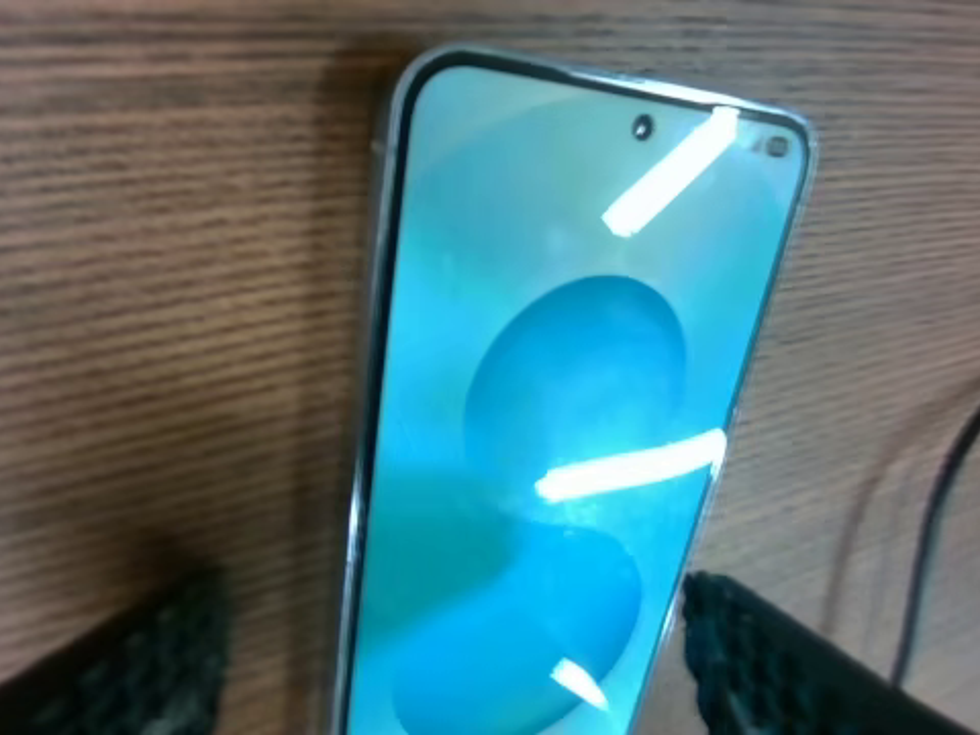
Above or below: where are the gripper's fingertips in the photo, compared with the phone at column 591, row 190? The gripper's fingertips appear below the phone at column 591, row 190 in the photo.
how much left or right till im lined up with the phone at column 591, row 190 Roughly 0.018 m right.
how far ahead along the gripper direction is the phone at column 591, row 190 0.021 m.
